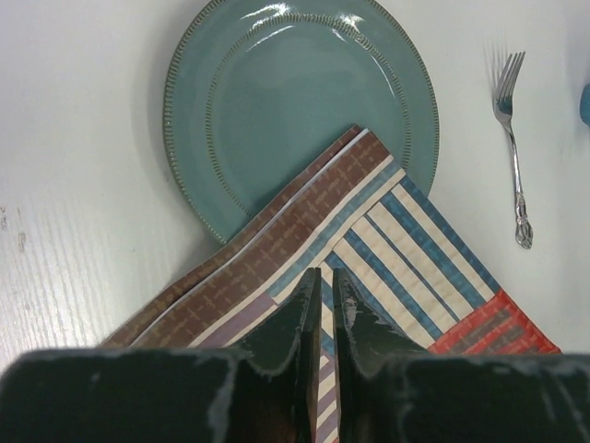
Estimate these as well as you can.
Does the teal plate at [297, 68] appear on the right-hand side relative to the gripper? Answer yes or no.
No.
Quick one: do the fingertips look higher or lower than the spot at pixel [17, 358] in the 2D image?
Higher.
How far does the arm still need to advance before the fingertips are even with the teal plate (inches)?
About 7.7 inches.
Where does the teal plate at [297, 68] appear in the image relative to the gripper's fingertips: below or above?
Above.
